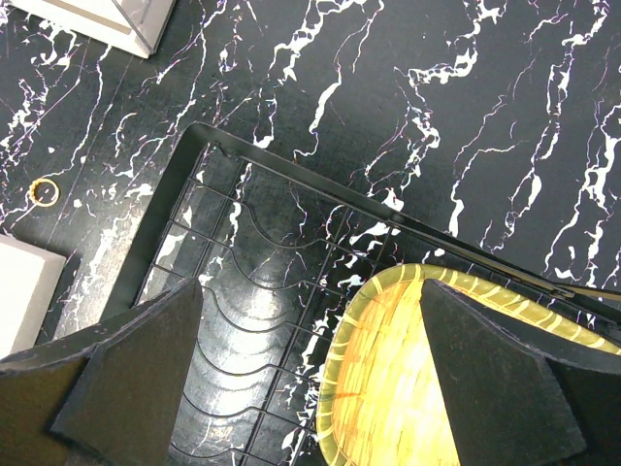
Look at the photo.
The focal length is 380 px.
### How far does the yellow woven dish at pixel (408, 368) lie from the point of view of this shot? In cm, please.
29.3

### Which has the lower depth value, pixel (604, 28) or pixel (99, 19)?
pixel (99, 19)

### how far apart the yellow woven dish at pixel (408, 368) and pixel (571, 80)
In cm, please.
29.0

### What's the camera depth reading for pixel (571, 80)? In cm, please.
33.4

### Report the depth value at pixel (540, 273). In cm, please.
33.0

